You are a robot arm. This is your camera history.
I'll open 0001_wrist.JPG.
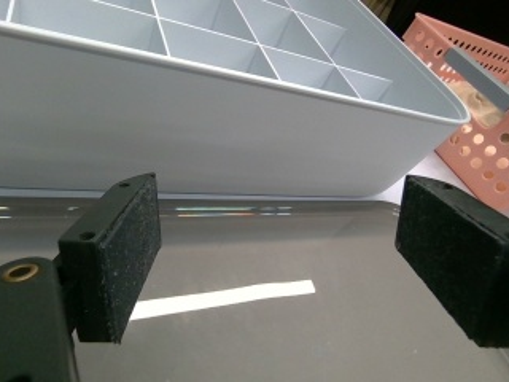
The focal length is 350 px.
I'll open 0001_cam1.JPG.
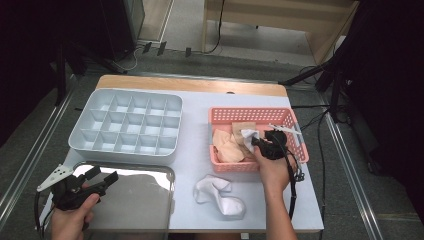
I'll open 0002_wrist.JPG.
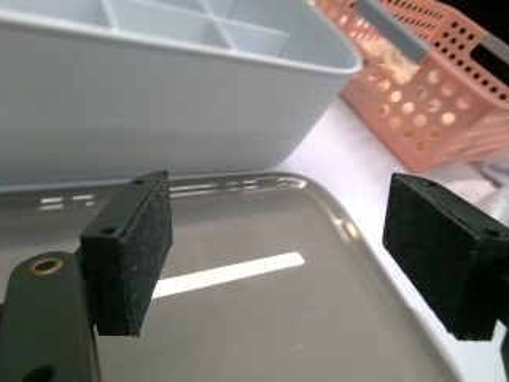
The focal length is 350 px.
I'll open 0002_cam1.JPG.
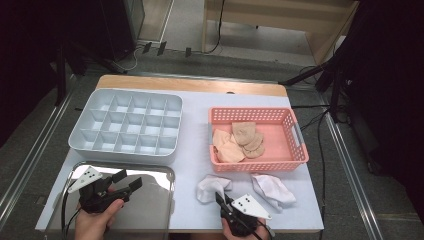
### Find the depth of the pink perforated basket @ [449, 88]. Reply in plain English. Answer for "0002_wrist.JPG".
The distance from the camera to the pink perforated basket @ [449, 88] comes out to 26.6 cm.

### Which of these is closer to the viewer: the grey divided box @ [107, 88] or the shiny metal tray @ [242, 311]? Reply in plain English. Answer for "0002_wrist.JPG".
Looking at the grey divided box @ [107, 88] and the shiny metal tray @ [242, 311], the camera sits closer to the grey divided box.

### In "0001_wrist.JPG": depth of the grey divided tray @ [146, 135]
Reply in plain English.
The grey divided tray @ [146, 135] has a depth from the camera of 13.9 cm.

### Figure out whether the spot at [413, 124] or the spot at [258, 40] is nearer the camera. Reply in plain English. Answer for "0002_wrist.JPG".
Of the two, the spot at [258, 40] and the spot at [413, 124], the one nearest the camera is the spot at [258, 40].

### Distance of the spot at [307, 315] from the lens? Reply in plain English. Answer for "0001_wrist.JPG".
The depth of the spot at [307, 315] is 16.5 cm.

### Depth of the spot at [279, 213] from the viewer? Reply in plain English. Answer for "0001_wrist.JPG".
The spot at [279, 213] is at a depth of 20.0 cm.

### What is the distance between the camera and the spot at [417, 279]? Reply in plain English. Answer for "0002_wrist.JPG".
The depth at the spot at [417, 279] is 9.0 cm.

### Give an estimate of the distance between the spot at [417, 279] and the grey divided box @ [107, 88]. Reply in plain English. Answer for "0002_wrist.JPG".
A string stretched from the spot at [417, 279] to the grey divided box @ [107, 88] would measure 11.5 cm.

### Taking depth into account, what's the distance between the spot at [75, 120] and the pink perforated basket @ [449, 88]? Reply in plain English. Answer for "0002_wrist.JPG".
The 3D distance between the spot at [75, 120] and the pink perforated basket @ [449, 88] comes to 26.2 cm.

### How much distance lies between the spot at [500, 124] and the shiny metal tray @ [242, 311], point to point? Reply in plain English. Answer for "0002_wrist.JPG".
The distance from the spot at [500, 124] to the shiny metal tray @ [242, 311] is 28.2 cm.

